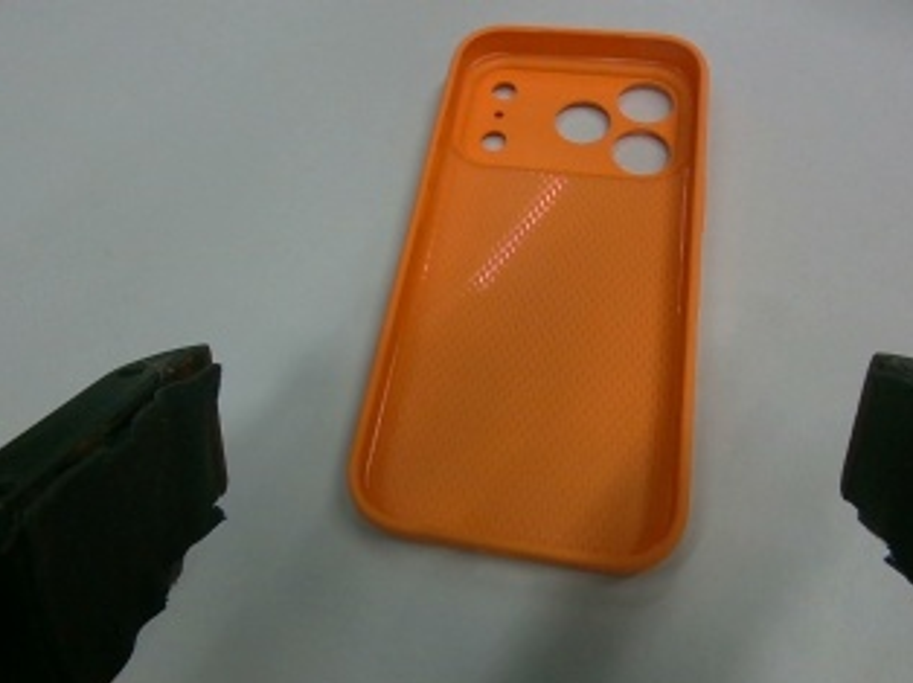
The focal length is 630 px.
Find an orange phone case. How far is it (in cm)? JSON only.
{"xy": [542, 292], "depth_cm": 16.6}
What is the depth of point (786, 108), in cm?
18.6
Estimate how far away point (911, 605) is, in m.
0.13
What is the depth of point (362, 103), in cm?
20.3
